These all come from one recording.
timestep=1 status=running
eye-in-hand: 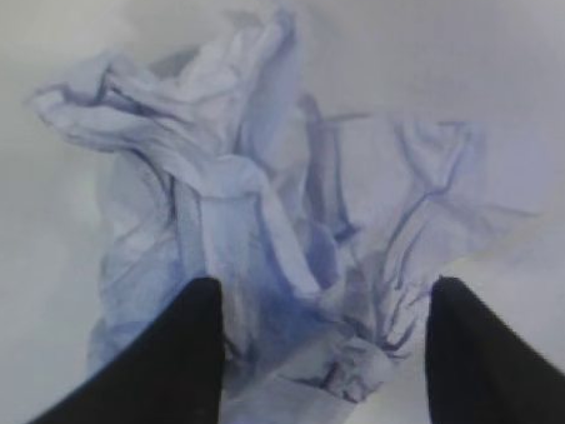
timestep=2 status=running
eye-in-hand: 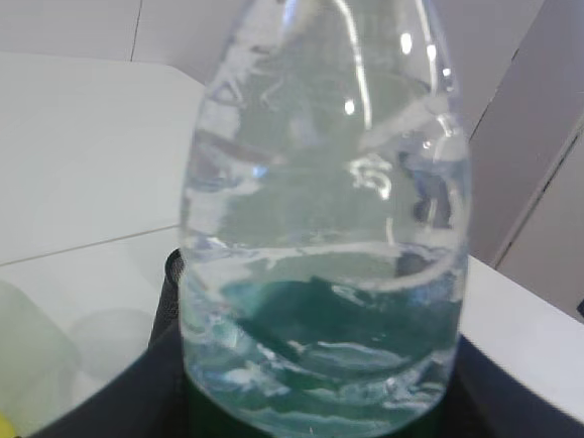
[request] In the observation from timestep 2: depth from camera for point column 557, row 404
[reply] ~21.0 in
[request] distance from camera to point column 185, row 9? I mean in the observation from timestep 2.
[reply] ~45.0 in
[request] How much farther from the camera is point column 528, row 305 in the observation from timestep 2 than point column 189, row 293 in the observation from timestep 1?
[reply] 23.6 in
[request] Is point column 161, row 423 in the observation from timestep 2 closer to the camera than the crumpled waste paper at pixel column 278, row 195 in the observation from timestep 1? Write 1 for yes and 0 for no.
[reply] 1
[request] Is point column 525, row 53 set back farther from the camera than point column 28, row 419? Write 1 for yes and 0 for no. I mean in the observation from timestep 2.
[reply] 1
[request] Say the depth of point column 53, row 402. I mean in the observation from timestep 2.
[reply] ~14.2 in
